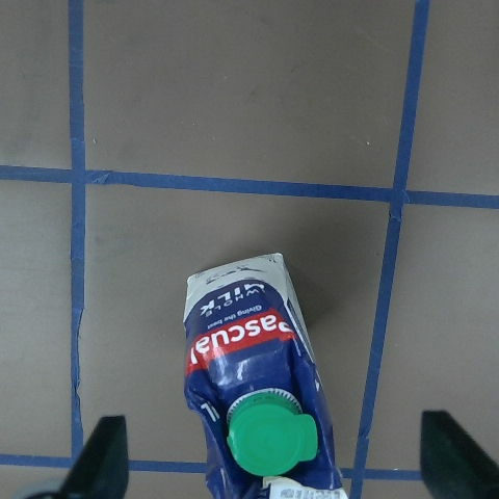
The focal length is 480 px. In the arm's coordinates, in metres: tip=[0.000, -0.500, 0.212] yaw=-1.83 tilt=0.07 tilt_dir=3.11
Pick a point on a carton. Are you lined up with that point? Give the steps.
Carton: at (243, 332)
Spot straight below the gripper: (263, 376)
Error right in the image ~ -0.007 m
Error up in the image ~ 0.015 m
Image right, in the arm's axes = (cos(yaw), sin(yaw)) = (cos(-1.83), sin(-1.83)) = (-0.256, -0.967)
Image up, in the arm's axes = (-sin(yaw), cos(yaw)) = (0.967, -0.256)
Move = error right * image right + error up * image up = -0.007 * (-0.256, -0.967) + 0.015 * (0.967, -0.256) = (0.016, 0.003) m
New position = tip + move = (0.000, -0.500) + (0.016, 0.003) = (0.016, -0.497) m
Distance to move = sqrt(0.016**2 + 0.003**2) = 0.016 m
Lined up (within 0.02 m)? 0.016 < 0.02, so yes
